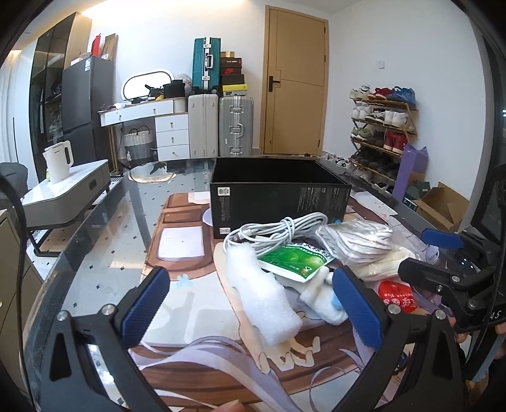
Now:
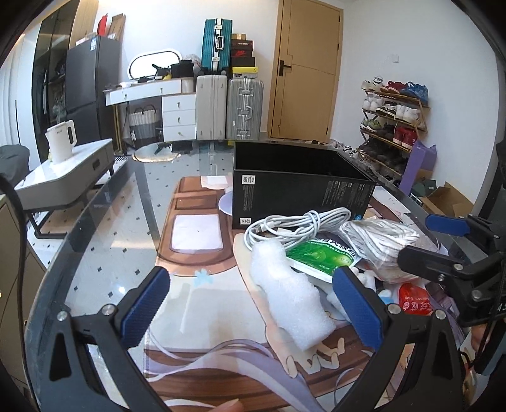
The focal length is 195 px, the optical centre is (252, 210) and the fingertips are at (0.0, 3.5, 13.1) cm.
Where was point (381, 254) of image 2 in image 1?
[349, 251]
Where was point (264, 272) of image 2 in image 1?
[236, 274]
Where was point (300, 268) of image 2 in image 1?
[272, 270]
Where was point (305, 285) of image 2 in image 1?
[274, 285]
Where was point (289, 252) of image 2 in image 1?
[264, 256]
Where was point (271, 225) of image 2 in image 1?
[248, 233]
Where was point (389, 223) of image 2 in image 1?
[364, 223]
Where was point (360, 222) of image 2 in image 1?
[337, 224]
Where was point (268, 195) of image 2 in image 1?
[244, 205]
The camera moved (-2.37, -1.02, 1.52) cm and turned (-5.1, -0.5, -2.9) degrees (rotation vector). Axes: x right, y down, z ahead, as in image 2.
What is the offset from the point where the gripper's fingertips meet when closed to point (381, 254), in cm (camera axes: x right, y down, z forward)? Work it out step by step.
Match in image 1: (349, 251)
Lens distortion: too large to triangulate
Estimated depth ≈ 12.7 cm
Right of the camera ≈ 10.3 cm
Down from the camera ≈ 3.5 cm
Offset = (right, down, depth) − fingertips = (10.3, 3.5, 12.7) − (0.0, 3.5, 13.1) = (10.3, 0.0, -0.4) cm
Would the fingertips close on that exact spot? no
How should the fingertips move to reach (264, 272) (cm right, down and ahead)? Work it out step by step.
Match in image 1: (236, 274)
Lens distortion: small
Without the rotation = (236, 274) rotated by (5.1, 0.5, 2.9) degrees = (235, 254)
Shift in x = 235 − 264 = -29 px
Pixels from centre = 235 − 252 = -17 px
Depth = (focal length × move right − pixels from centre × move ahead) / shift = (195 × (-2.37) − (-17) × 1.52) / (-29) = (-462.15 − (-25.84)) / (-29) = -436.31 / (-29) = 15.0 cm
Right of the camera ≈ 1.0 cm
Down from the camera ≈ 4.9 cm
Offset = (right, down, depth) − fingertips = (1.0, 4.9, 15.0) − (0.0, 3.5, 13.1) = (1.0, 1.4, 1.9) cm
Would the fingertips close on that exact spot? no
